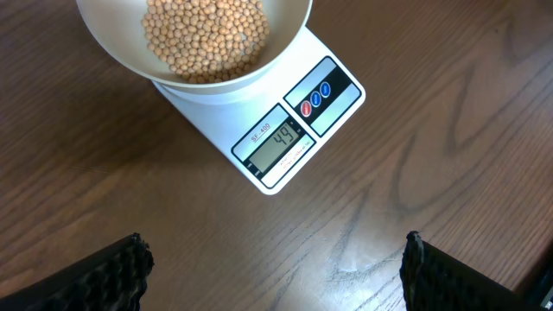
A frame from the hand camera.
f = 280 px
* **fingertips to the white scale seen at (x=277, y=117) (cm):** 19
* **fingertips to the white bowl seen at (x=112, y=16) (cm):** 23
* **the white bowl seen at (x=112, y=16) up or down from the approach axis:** up
